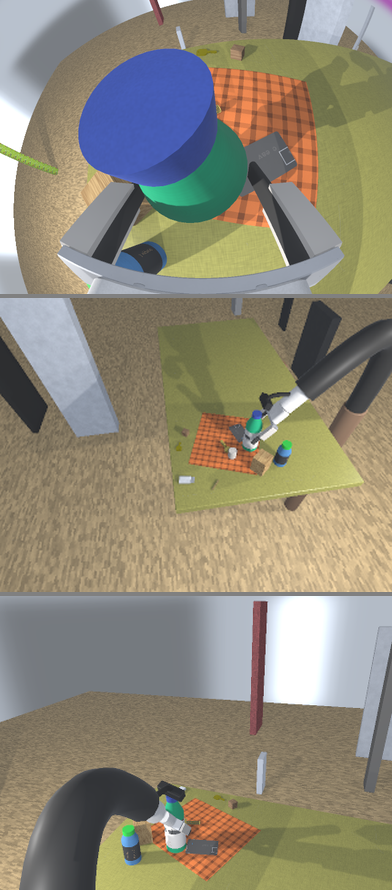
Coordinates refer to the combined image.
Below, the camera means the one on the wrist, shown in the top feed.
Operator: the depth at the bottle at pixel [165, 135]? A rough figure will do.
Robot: 2 cm
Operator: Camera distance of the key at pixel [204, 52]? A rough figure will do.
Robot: 27 cm
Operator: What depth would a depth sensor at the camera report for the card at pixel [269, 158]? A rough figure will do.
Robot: 17 cm
